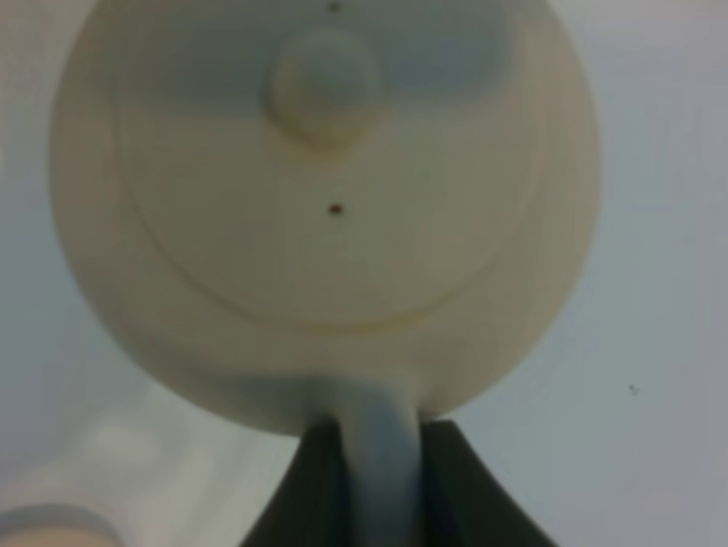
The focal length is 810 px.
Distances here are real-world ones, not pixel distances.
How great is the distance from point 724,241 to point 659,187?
3.4 cm

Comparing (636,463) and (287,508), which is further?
(636,463)

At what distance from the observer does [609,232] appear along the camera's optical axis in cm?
31.2

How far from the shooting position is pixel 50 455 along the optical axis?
0.227m

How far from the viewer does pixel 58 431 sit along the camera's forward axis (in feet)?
0.747

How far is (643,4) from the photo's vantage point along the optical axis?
29.1cm

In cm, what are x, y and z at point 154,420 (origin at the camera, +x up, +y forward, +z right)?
(-4.7, 26.0, -6.7)

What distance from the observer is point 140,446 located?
25.8 cm

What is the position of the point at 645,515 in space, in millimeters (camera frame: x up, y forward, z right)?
(-100, 345, 117)

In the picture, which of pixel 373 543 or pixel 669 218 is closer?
pixel 373 543

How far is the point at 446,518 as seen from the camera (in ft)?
0.297

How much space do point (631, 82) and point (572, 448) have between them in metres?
0.145

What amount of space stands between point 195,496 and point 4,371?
10.2cm

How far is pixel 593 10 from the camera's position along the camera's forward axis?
0.290m

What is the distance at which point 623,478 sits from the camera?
13.36 inches

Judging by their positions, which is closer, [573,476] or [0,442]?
[0,442]

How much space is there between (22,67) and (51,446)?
4.06 inches
